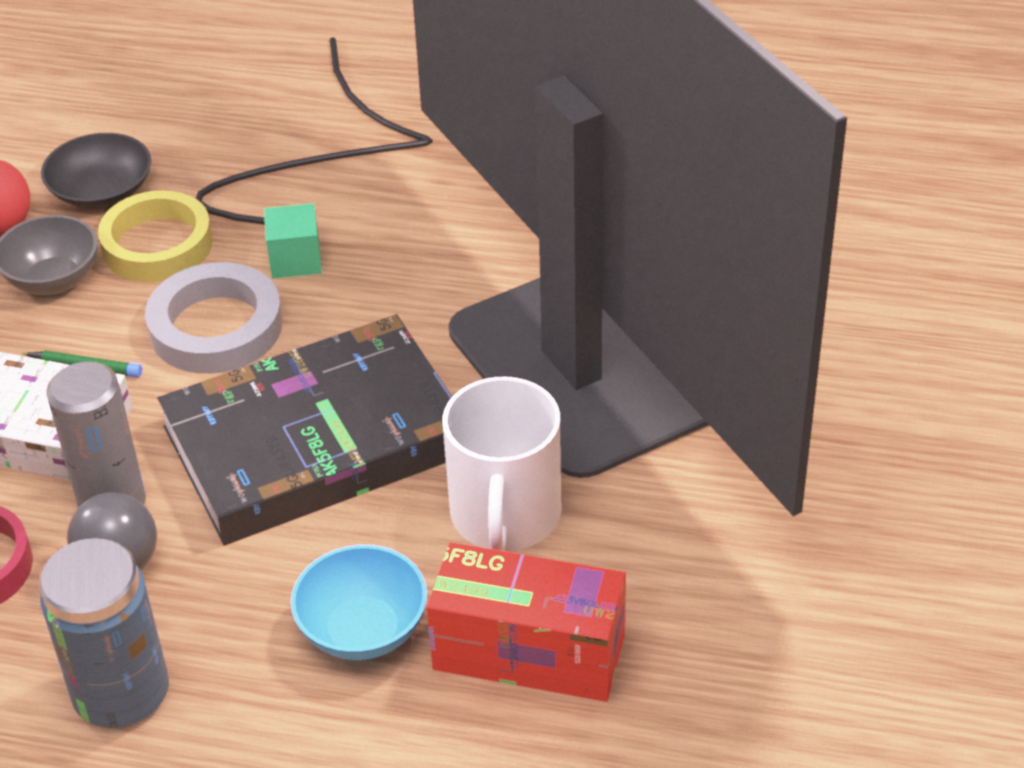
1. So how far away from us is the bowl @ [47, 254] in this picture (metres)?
1.72
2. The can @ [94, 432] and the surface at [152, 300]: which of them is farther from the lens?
surface at [152, 300]
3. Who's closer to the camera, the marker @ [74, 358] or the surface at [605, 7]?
surface at [605, 7]
